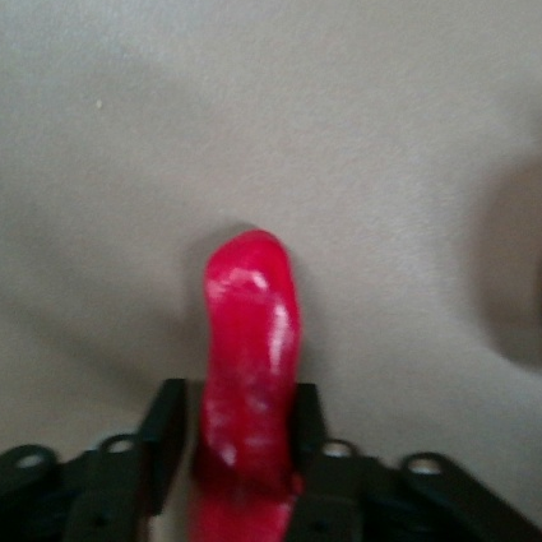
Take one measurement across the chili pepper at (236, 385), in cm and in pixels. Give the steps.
Physical size ≈ 2.5 cm
Endpoints: (205, 384), (294, 388)
Size in the image = √((294 − 205)² + (388 − 384)²) = 89 px
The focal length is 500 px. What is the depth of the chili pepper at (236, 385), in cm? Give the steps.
Distance = focal length × physical size / size in the image = 500 × 2.5 / 89 = 14.0 cm
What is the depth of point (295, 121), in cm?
15.2
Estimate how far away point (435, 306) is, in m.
0.16
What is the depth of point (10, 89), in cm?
14.9
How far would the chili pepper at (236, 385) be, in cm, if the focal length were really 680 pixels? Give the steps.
Distance = focal length × physical size / size in the image = 680 × 2.5 / 89 = 19.1 cm
